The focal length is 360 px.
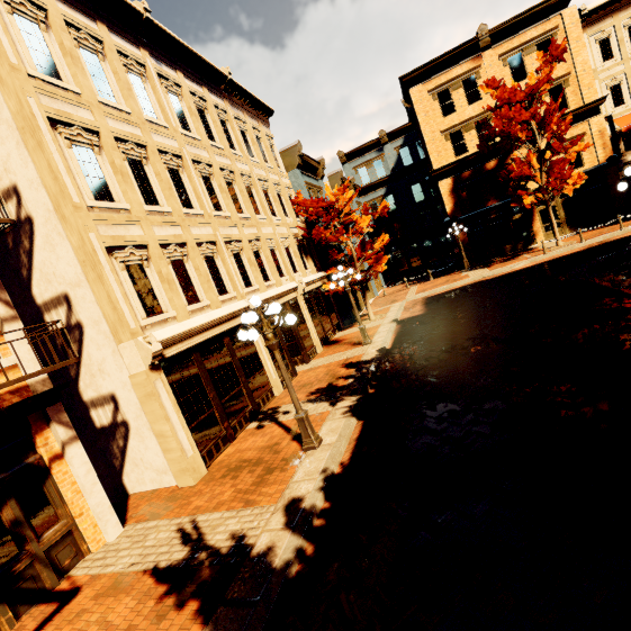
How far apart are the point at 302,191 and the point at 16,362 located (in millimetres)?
17704

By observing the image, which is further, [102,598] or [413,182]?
[413,182]

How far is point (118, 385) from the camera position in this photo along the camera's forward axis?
8.95 meters

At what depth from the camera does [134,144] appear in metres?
10.5

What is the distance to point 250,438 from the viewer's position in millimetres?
10338

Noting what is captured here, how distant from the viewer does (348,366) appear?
1381 centimetres

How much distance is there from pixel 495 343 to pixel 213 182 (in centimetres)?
1153

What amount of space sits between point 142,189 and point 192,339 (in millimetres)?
4501

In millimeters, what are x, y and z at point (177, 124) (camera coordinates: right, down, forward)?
(-4869, -6749, 13019)

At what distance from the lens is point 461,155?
26.8 metres

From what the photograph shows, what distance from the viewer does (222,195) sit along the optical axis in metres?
14.3

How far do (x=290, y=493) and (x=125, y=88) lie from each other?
1191 centimetres

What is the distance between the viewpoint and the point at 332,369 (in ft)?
46.5

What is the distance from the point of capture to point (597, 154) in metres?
24.0

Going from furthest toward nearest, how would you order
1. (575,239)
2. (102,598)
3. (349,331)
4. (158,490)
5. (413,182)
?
(413,182) > (575,239) > (349,331) > (158,490) > (102,598)

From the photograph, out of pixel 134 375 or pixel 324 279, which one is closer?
pixel 134 375

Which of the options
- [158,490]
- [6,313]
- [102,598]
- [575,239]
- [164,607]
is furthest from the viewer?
[575,239]

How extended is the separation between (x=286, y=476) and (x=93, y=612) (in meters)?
3.61

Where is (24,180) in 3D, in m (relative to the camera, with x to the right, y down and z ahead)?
(-6.56, -3.04, 8.42)

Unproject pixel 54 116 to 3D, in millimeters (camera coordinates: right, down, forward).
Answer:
(-5863, -4477, 8401)

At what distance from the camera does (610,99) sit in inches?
932

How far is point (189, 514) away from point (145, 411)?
2597mm
